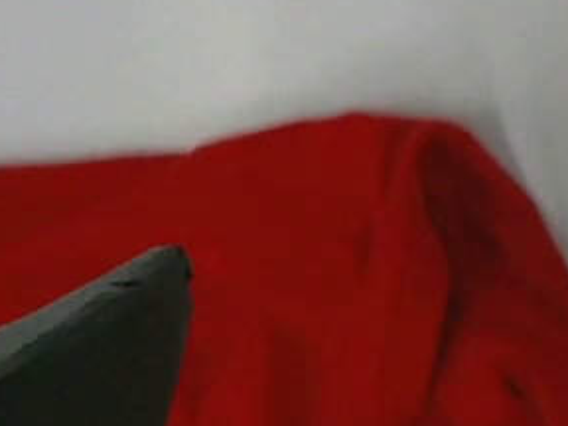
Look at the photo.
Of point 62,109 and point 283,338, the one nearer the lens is point 283,338.
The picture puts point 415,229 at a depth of 0.26m.
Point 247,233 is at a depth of 0.29m.
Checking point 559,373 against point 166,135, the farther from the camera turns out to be point 166,135.
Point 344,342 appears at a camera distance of 0.27m.
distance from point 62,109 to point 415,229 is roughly 0.16m
